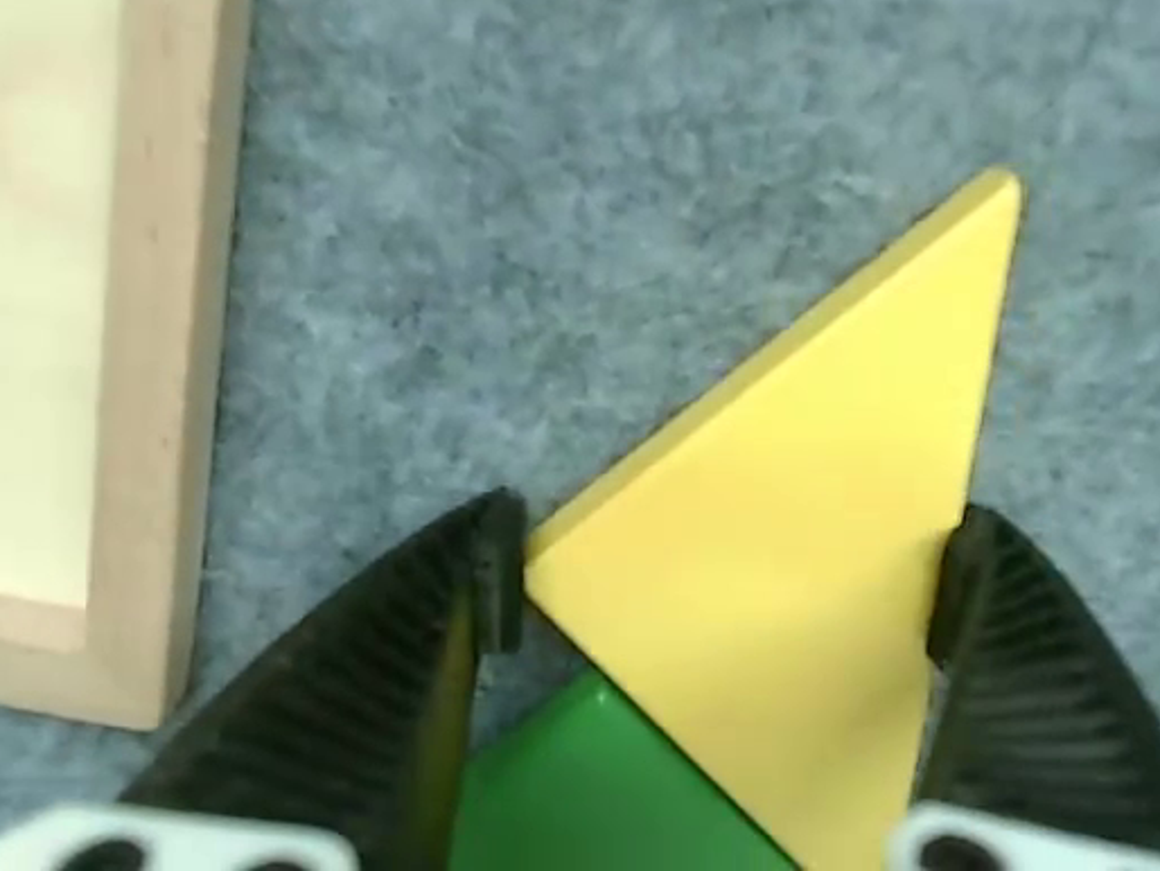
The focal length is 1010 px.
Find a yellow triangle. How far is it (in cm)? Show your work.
Pixel: (743, 572)
Edges: (617, 465), (949, 527)
Apparent span = sqrt((949 - 617)^2 + (527 - 465)^2) = 338 px
True span ≈ 3.7 cm
Depth = focal length * true span / apparent span = 1010 * 3.7 / 338 = 11.1 cm
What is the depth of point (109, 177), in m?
0.107
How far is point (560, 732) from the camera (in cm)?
12.0
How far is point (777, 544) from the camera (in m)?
0.111
